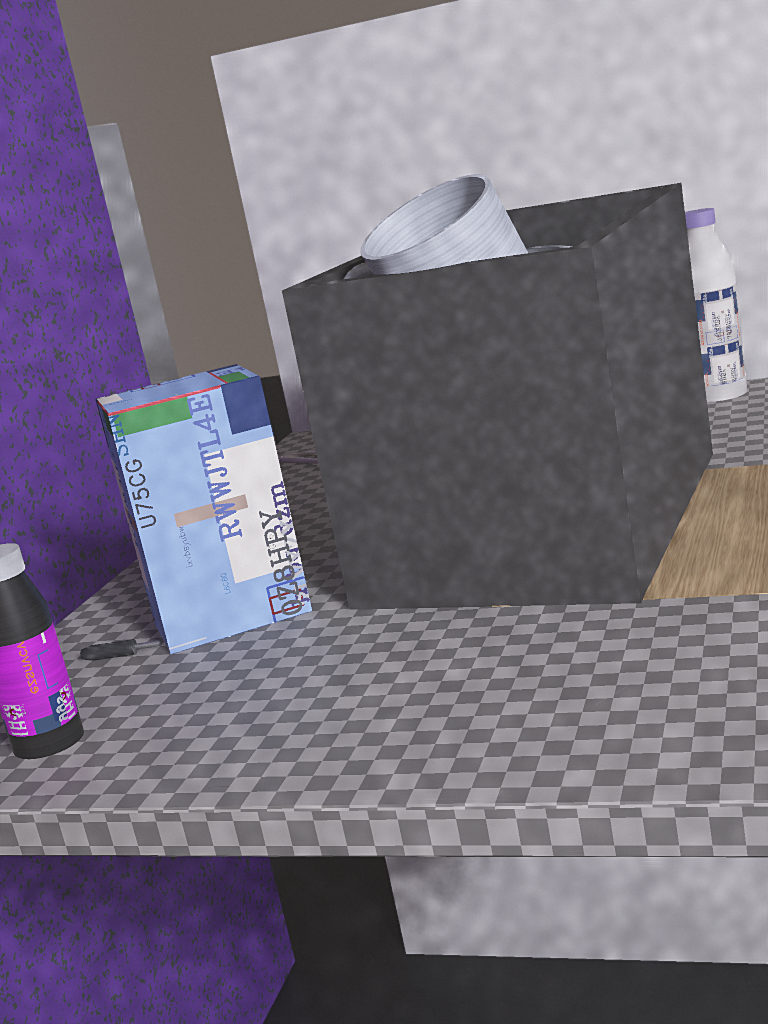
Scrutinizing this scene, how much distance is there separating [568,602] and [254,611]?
0.213m

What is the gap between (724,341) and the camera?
3.856 ft

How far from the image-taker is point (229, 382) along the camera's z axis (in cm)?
81.9

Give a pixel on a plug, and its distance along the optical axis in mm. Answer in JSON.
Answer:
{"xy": [115, 649], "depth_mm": 855}

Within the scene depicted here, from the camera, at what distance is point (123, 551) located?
1357 millimetres

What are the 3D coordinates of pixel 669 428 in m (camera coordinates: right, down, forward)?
(0.200, -0.058, 0.885)

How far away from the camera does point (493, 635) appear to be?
2.548 feet

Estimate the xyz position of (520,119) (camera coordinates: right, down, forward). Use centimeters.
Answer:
(13.5, -38.9, 125.5)

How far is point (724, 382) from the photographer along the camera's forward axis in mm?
1187

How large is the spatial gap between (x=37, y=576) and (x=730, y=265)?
0.710 metres

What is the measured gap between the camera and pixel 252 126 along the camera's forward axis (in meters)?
1.333

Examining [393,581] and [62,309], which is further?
[62,309]

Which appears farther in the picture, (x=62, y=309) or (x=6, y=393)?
(x=62, y=309)

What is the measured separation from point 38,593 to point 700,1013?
3.454 feet

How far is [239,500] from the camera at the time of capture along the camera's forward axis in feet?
2.749

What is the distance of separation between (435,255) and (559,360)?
9.7 cm

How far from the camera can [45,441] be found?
1237mm

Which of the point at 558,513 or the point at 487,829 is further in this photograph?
the point at 558,513
